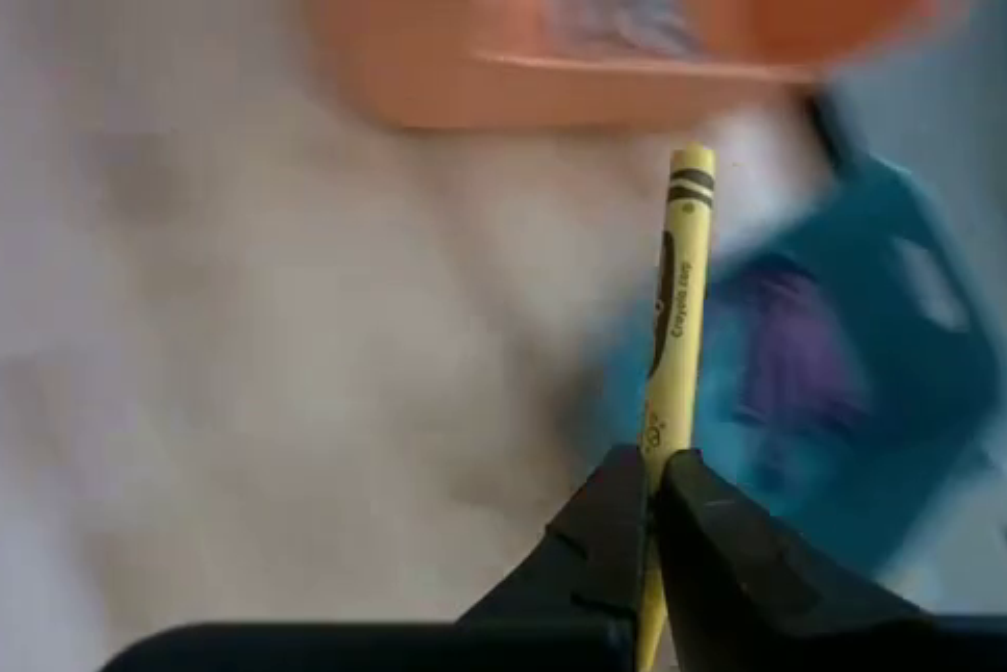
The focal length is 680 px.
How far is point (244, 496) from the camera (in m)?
0.231
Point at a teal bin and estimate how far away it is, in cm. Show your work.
Position in the image: (856, 487)
Endpoints: (759, 248), (933, 507)
Size in pixels = √((933 - 759)² + (507 - 248)²) = 312 px
Actual size ≈ 15.3 cm
Depth = focal length × actual size / size in pixels = 680 × 15.3 / 312 = 33.3 cm
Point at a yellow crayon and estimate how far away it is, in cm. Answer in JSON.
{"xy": [683, 256], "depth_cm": 10.7}
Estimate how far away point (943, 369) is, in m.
0.344
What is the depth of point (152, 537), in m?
0.216
